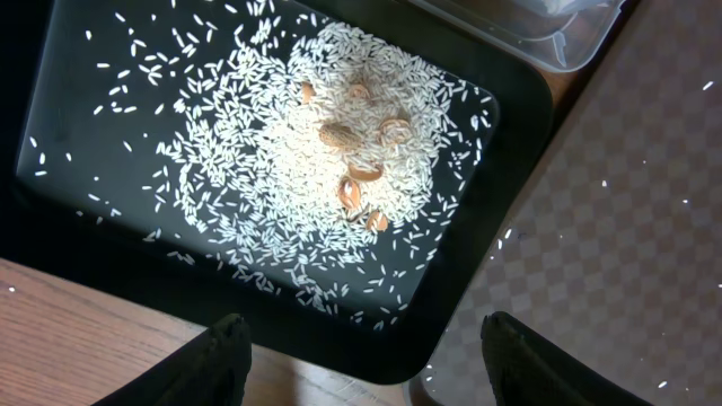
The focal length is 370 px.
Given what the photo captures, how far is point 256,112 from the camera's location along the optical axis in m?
0.206

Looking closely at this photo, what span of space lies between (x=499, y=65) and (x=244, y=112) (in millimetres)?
141

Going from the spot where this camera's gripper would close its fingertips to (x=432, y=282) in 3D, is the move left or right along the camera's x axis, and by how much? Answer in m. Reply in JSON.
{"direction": "right", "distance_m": 0.044}

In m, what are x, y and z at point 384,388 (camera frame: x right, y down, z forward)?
(0.014, 0.129, 0.254)

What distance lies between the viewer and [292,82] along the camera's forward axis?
20.3 cm

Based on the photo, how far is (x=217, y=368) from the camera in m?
0.076

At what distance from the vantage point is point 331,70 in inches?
7.97

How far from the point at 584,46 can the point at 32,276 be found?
0.356m

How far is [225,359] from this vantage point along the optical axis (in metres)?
0.080

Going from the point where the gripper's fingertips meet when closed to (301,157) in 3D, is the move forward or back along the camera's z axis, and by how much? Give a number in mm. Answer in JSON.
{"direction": "forward", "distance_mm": 115}

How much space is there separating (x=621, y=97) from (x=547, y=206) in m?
0.076

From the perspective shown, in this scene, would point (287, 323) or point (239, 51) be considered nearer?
point (239, 51)

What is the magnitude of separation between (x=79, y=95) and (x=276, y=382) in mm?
213

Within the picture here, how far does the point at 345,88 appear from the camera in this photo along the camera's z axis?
201mm

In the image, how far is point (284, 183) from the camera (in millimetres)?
215

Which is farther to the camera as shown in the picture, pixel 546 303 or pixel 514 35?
pixel 546 303

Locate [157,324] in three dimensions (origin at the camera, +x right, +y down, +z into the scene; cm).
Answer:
(-13.4, 7.8, 23.5)

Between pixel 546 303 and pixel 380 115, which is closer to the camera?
pixel 380 115

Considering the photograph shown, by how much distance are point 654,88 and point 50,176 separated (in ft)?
1.172

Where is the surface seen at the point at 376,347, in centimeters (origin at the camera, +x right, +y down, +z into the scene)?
(0.8, 9.1, 23.2)

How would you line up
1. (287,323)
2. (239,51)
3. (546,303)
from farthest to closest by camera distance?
1. (546,303)
2. (287,323)
3. (239,51)

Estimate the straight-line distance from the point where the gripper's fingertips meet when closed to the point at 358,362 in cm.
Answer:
13.2

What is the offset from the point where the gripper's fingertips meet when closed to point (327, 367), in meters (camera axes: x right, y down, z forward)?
(-0.019, 0.055, 0.104)

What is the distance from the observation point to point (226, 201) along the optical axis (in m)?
0.217

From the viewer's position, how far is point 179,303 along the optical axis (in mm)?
202

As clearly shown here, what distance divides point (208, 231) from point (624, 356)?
0.964 ft

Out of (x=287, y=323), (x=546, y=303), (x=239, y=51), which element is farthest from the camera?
(x=546, y=303)
